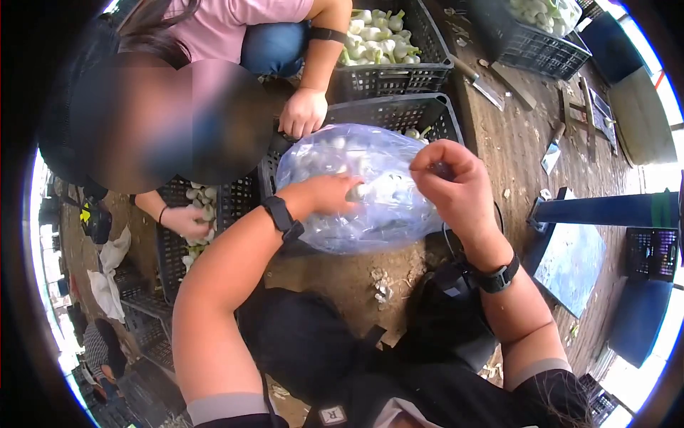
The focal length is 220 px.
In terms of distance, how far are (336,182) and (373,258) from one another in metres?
0.338

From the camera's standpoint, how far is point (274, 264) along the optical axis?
25.44 inches

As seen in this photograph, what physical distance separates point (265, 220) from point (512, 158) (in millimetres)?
668

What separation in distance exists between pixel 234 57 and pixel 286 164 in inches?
10.28

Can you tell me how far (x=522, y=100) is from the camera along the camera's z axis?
528 mm

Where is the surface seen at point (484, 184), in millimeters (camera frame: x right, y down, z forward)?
(118, -33, 186)

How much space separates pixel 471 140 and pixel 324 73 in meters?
0.446

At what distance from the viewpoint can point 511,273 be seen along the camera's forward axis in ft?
0.660

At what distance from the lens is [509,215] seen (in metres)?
0.531

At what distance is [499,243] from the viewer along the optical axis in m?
0.194

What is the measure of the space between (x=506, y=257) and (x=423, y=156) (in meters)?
0.142

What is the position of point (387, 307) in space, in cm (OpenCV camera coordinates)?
(8.2, 28.4, 65.9)

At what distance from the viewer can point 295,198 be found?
292 mm

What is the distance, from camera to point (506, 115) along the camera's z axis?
0.533m

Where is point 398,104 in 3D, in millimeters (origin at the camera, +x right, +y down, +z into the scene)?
(81, -251, 431)

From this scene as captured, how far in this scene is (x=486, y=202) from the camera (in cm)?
18.6

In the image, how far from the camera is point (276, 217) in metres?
0.262

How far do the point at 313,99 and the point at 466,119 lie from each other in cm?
45.8
